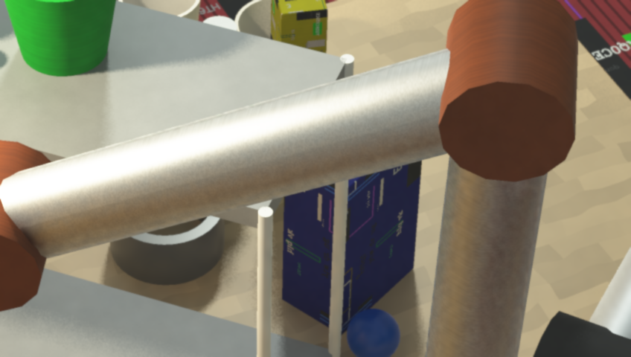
What distance is point x=355, y=21 from the camera at? Roughly is fine. Don't use digits.
two hundred thirteen centimetres

What's the camera depth reading for point x=338, y=242? Roughly is fine. Don't use digits.
one hundred seventy-two centimetres

Where along the depth axis is the ball at x=373, y=334, counting from the camera? Roughly is fine. Don't use digits.
one hundred eighty centimetres

Tell me how far into the scene point x=407, y=146 sits, measured from the camera. Roughly is fine. Don't use digits.
one hundred eighteen centimetres

The ball at x=373, y=334 from point x=21, y=272, distance? Roughly is fine. Don't use digits.
fifty-four centimetres

Point x=291, y=32 to point x=355, y=21, how far? Roughly is fine. Don't use digits.
twenty-nine centimetres

For the log: distance between point x=88, y=102 and point x=338, y=242? Roughly is fine. Don't use digits.
twenty-six centimetres

From this vantage point, how far off is point x=369, y=120? Roughly is fine. Don't use digits.
one hundred nineteen centimetres

